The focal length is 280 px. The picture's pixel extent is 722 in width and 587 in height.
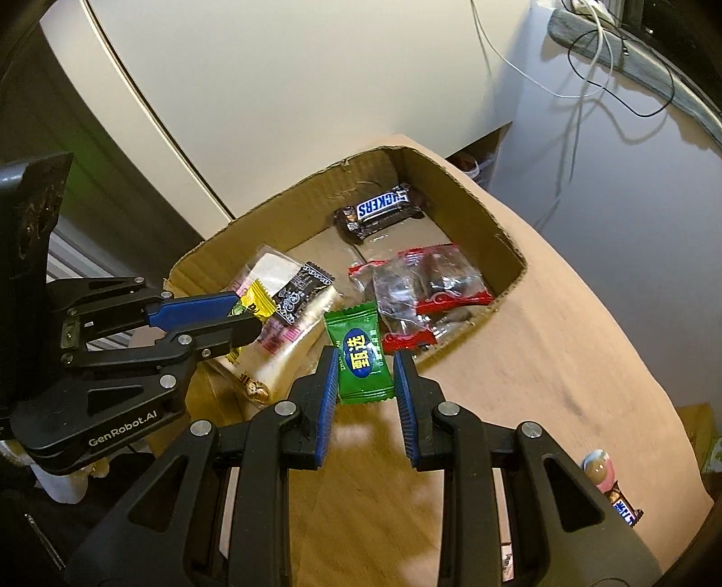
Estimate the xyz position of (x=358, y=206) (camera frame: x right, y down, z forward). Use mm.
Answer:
(-2, -79, 246)

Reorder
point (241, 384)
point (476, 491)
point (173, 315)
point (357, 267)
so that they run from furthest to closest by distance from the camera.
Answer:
point (357, 267) > point (241, 384) > point (173, 315) > point (476, 491)

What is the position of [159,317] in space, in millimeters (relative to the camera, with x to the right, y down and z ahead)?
(-110, 14, 123)

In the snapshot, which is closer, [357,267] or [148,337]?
[357,267]

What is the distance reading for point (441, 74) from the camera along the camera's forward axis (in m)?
0.298

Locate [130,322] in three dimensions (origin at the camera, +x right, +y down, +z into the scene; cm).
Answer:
(-13.0, 1.8, 11.7)

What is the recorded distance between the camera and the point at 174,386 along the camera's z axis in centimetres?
8.5

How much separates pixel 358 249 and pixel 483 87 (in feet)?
1.334

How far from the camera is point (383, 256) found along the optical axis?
0.243 m

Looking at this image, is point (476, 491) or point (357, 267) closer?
point (476, 491)

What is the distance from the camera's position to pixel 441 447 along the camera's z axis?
0.067 metres

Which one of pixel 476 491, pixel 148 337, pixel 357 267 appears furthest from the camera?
pixel 148 337

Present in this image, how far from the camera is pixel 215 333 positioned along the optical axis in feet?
0.410

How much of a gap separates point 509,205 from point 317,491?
2.679ft

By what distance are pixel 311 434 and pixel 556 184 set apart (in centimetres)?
71.3

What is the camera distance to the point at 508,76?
0.360 metres

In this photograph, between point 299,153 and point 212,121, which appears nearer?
point 212,121

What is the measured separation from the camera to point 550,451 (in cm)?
5.4

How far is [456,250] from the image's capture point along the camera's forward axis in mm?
204

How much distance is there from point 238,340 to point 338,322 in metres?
0.057

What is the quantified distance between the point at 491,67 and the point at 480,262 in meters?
0.406

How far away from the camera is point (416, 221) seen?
25.5cm

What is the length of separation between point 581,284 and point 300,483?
1.015 ft
